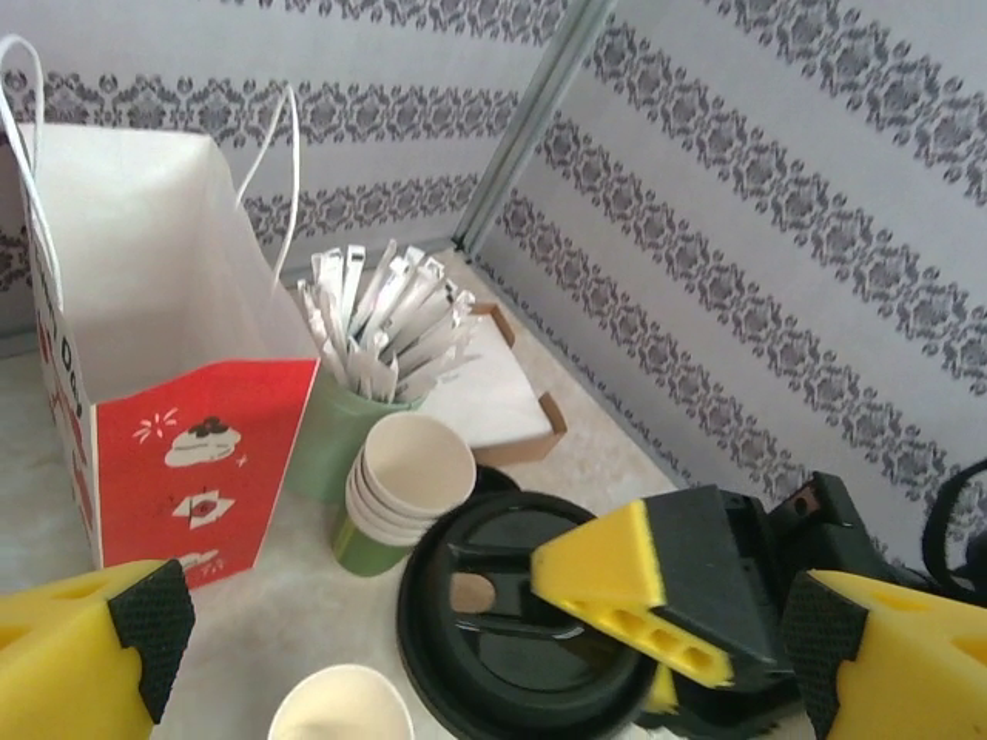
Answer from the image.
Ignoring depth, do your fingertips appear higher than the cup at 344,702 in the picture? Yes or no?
Yes
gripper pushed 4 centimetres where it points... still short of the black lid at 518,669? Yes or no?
Yes
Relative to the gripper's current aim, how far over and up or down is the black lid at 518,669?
Right by 0.9 centimetres and down by 8.6 centimetres
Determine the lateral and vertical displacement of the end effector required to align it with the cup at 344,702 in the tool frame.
Left by 9.7 centimetres and down by 30.9 centimetres
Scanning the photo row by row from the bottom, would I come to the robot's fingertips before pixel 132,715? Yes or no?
No
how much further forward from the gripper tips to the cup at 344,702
20.1 centimetres
